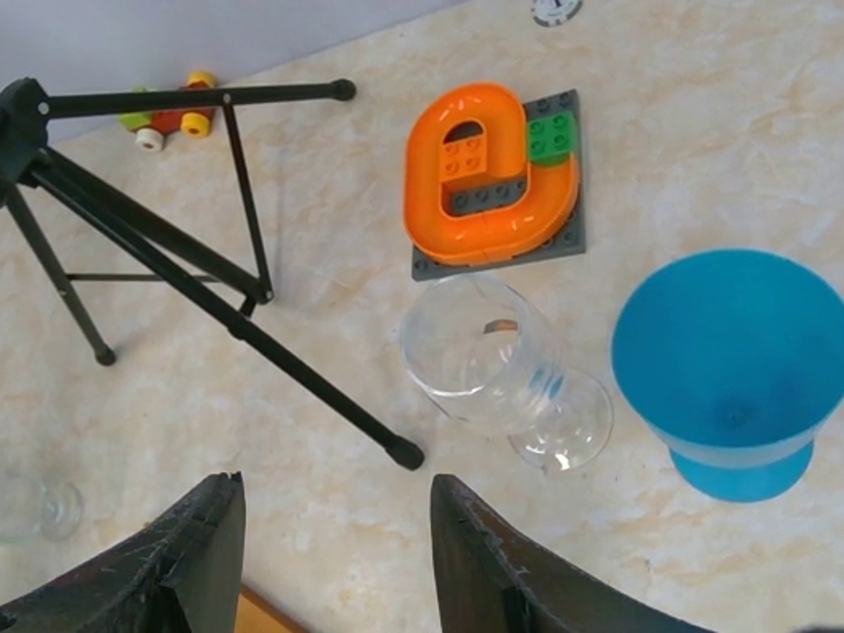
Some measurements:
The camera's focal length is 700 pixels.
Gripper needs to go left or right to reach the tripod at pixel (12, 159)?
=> Left.
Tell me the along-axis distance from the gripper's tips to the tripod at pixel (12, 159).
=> 25 centimetres.
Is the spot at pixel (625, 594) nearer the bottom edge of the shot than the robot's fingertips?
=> Yes.
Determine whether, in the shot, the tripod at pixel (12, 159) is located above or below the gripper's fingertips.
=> Above.
